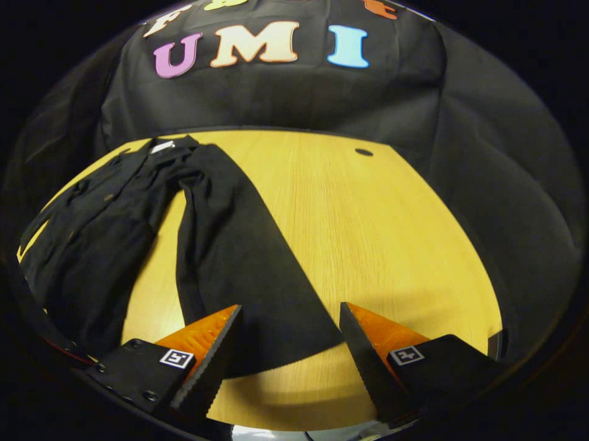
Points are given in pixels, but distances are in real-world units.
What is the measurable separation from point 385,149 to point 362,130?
25.8 cm

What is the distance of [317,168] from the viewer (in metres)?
0.387

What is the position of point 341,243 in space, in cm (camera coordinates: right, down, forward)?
(5.6, 3.0, 23.4)

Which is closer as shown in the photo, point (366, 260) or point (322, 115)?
point (366, 260)

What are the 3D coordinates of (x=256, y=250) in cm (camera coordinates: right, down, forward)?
(-4.1, 3.7, 21.7)

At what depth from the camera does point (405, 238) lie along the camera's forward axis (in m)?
0.249

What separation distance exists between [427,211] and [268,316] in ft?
1.059

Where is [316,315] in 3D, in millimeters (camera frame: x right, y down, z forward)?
(20, 95, 162)

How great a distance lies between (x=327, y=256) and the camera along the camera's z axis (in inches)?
8.58

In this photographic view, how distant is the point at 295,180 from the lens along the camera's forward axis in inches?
13.51

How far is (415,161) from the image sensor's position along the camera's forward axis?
32.53 inches

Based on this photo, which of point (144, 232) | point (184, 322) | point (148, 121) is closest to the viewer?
point (184, 322)

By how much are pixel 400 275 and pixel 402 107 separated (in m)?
0.839

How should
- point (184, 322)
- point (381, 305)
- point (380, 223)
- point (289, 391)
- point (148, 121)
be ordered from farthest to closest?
point (148, 121)
point (380, 223)
point (381, 305)
point (184, 322)
point (289, 391)

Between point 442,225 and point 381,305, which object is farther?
point 442,225

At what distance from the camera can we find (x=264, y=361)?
0.125 meters

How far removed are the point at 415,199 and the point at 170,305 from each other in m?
0.417

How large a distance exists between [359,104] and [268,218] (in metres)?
0.744

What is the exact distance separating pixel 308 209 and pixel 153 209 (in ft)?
0.772

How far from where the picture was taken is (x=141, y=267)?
183mm

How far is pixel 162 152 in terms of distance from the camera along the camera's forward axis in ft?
1.382

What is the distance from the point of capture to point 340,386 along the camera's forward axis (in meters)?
0.106

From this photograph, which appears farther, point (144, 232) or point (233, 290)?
point (144, 232)
